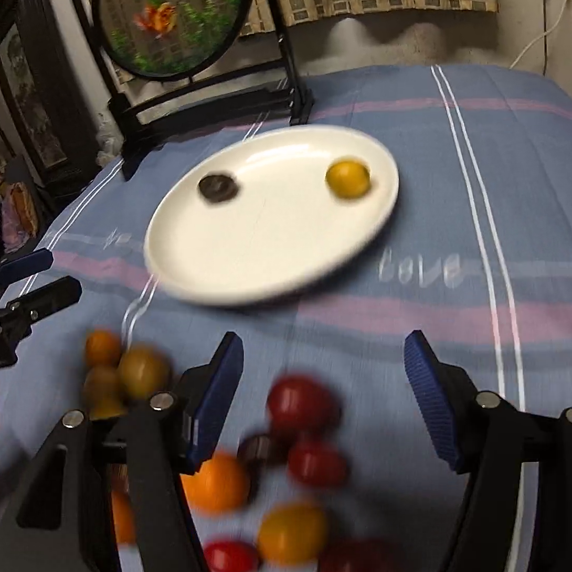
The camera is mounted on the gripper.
Need depth of the black stand at pixel <172, 2> from the camera. Give it in cm.
33.7

Give me the range from the camera to the white oval plate at pixel <251, 260>. Give it in cm.
28.0

Which one is deeper in the image, the blue cloth at pixel <566, 228> or the dark brown fruit at pixel <218, 186>?
dark brown fruit

To pick up the yellow fruit at pixel <348, 178>, how wide is it across (cm)?
4.2

How much distance separates the camera from the yellow fruit at pixel <348, 178> (cm)?
28.3

